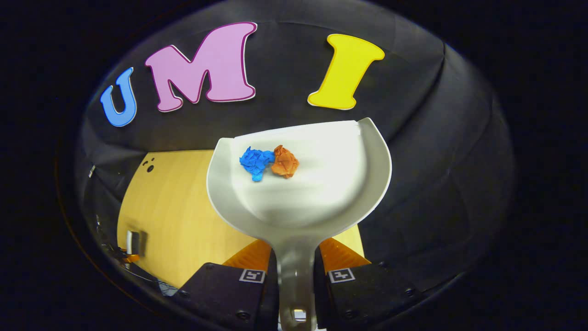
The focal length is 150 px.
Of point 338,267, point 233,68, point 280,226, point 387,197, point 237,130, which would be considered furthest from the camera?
point 387,197

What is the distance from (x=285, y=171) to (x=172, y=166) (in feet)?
2.195

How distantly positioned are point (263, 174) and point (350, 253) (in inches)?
4.66

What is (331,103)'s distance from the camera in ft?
1.329

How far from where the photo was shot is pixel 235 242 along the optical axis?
35.6 cm

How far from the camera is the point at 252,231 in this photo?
0.110 m

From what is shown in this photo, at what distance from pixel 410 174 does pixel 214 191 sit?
2.379 ft

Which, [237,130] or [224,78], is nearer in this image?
[224,78]

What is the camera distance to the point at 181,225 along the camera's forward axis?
35.2 cm

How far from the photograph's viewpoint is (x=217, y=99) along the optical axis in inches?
13.07

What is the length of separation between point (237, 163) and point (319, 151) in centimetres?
9.5

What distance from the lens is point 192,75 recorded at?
0.753 ft

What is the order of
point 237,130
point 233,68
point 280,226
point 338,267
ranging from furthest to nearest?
1. point 237,130
2. point 233,68
3. point 280,226
4. point 338,267

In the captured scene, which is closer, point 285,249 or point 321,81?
point 285,249

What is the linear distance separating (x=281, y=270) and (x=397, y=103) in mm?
603

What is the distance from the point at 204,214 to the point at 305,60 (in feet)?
1.930

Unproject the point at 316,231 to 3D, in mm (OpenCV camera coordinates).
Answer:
(18, 59, 111)

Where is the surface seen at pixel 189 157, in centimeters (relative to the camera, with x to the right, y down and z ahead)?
(-48.3, -5.8, 54.9)

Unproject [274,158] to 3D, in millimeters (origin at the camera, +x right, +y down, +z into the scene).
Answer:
(-21, -12, 152)

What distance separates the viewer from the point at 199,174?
19.79 inches

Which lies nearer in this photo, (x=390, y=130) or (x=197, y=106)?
(x=197, y=106)

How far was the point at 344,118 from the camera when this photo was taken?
474mm

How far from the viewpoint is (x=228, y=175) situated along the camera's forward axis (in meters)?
0.155
